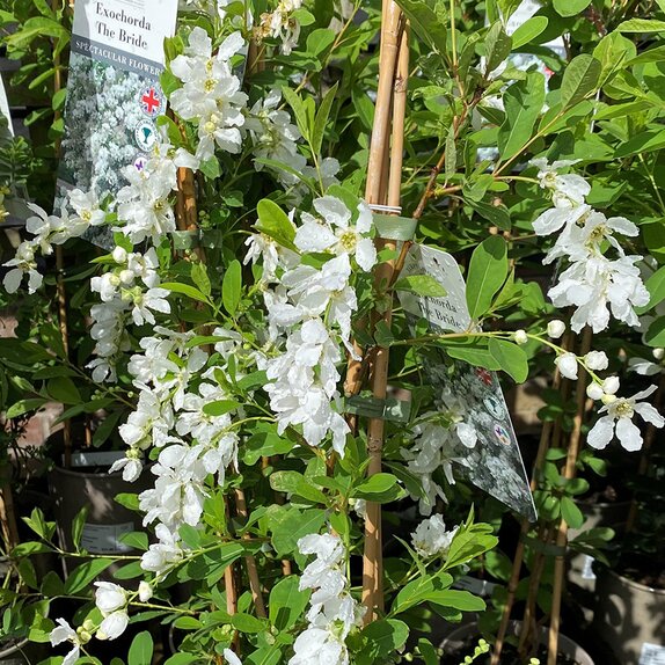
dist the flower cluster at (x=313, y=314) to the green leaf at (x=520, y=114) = 15 cm
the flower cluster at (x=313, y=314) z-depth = 52 cm
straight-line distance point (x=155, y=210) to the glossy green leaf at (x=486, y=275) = 18 cm
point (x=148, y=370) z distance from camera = 67 cm
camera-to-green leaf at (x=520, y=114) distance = 59 cm
